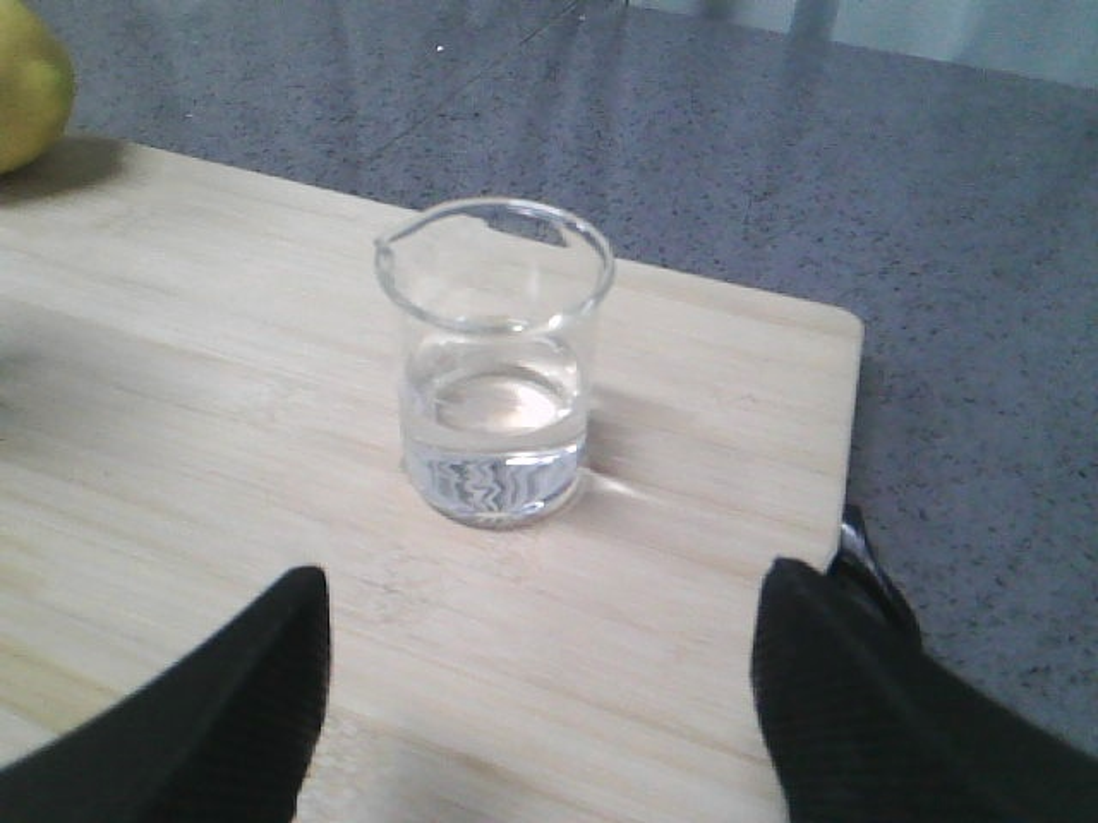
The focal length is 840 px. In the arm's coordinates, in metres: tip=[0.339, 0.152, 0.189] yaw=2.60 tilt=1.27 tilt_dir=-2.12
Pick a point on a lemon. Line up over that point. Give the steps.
Lemon: at (36, 67)
Going straight down, the gripper lands at: (555, 800)
Error right in the picture ≈ -0.165 m
Error up in the picture ≈ 0.211 m
Picture right, in the arm's axes = (cos(yaw), sin(yaw)) = (cos(2.60), sin(2.60)) = (-0.857, 0.516)
Picture up, in the arm's axes = (-sin(yaw), cos(yaw)) = (-0.516, -0.857)
Move = error right × picture right + error up × picture up = -0.165 × (-0.857, 0.516) + 0.211 × (-0.516, -0.857) = (0.033, -0.266) m
New position = tip + move = (0.339, 0.152) + (0.033, -0.266) = (0.372, -0.114) m
Length of the move = √(0.033² + (-0.266)²) = 0.268 m
Already lined up (within 0.02 m)? 0.268 ≥ 0.02, so no
